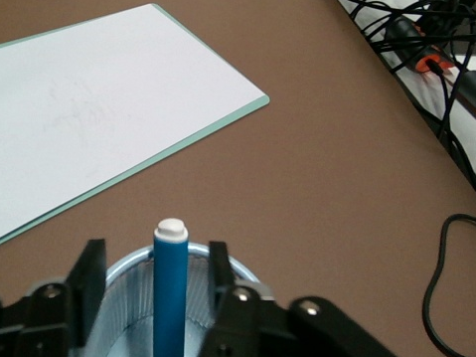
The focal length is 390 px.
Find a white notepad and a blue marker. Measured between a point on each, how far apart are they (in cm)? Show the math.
White notepad: pixel (59, 113), depth ≈ 35.8 cm
Blue marker: pixel (172, 235), depth ≈ 16.0 cm
Offset in the image plane ≈ 12.5 cm
Depth offset = 35.8 - 16.0 = 19.8 cm
Distance = √(offset in the image plane² + depth offset²) = √(12.5² + 19.8²) = 23.4 cm
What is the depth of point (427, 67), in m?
0.501
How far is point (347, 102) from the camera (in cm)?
43.1
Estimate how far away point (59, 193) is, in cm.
30.1
